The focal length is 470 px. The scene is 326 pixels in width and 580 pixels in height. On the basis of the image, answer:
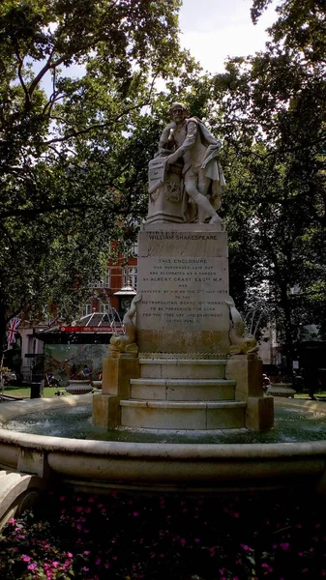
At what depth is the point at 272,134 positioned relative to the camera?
16.8 metres

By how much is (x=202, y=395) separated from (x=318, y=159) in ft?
53.1

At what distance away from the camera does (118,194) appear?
63.6 feet

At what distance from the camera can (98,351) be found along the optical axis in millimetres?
29297

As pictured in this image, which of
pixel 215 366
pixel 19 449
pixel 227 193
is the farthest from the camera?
pixel 227 193

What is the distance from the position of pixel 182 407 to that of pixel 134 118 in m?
14.2

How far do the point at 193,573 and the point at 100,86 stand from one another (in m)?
16.8

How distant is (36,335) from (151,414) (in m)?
23.2

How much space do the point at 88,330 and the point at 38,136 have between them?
17.0 metres

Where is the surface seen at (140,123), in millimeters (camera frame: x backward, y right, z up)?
(-17375, -827, 6205)

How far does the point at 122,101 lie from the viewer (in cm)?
1791

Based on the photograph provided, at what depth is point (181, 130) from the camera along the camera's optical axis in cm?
841

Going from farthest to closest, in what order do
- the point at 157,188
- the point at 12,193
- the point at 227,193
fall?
the point at 227,193 → the point at 12,193 → the point at 157,188

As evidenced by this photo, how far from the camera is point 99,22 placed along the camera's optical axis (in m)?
13.9

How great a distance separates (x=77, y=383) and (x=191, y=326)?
8.54 metres

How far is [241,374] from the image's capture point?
6.51 m

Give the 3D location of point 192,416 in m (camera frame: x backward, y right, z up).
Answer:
(-6.02, 0.37, -1.63)

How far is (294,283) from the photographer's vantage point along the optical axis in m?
27.4

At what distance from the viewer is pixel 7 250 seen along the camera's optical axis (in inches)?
780

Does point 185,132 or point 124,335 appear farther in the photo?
point 185,132

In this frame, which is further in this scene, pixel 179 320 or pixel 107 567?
pixel 179 320

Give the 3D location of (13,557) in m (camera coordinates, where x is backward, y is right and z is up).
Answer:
(-3.21, -1.03, -1.84)
